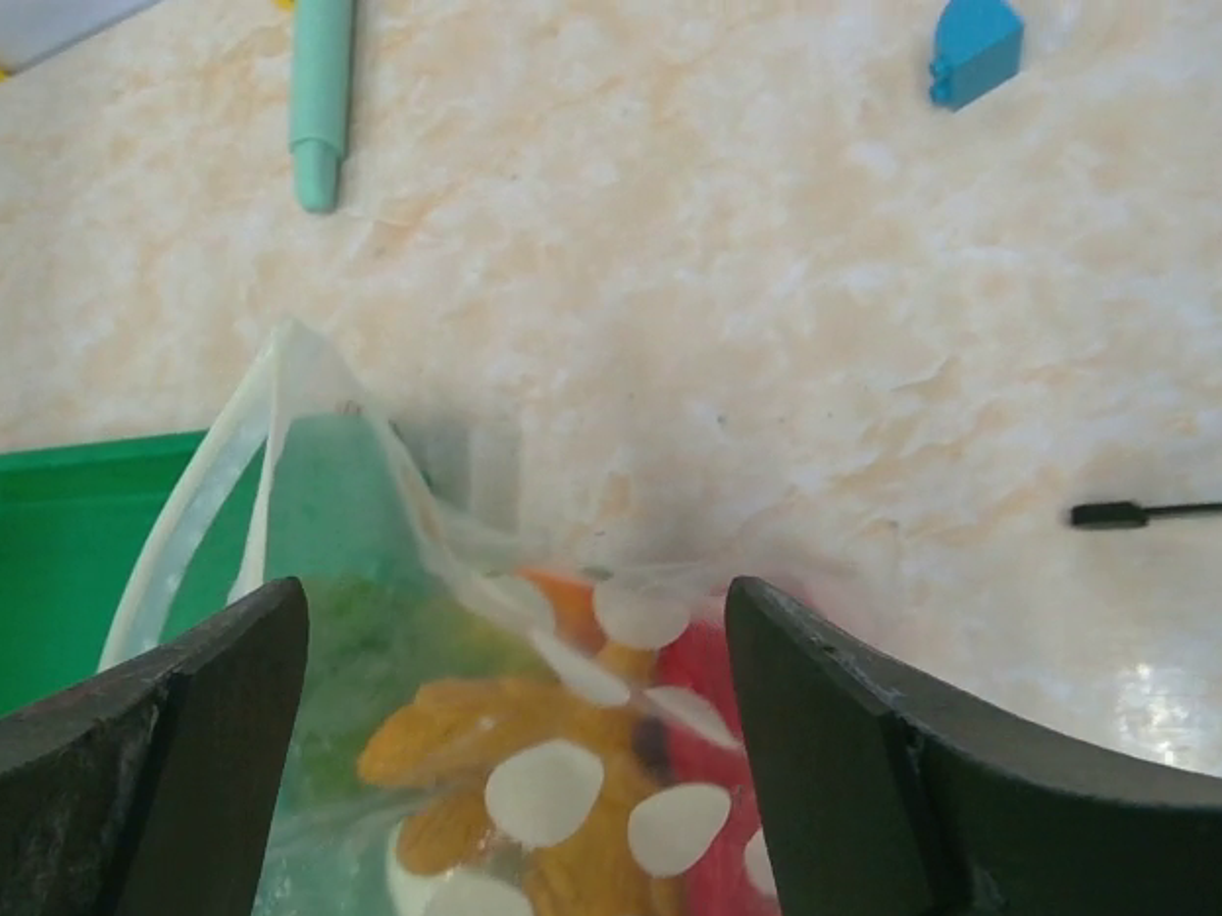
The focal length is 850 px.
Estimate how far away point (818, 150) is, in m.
0.384
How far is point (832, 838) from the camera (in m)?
0.099
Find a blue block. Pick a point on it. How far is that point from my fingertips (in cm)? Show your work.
Where the fingertips would meet: at (515, 594), depth: about 14.9 cm
Blue block: at (979, 57), depth: about 33.8 cm
Forward = object depth - fingertip depth = 33.8 - 14.9 = 18.9 cm
Right of the fingertips: about 18.2 cm
Down from the fingertips: about -18.9 cm
Total distance = sqrt(forward^2 + right^2 + down^2) = sqrt(18.9^2 + 18.2^2 + (-18.9)^2) = 32.3 cm
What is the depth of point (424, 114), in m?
0.487
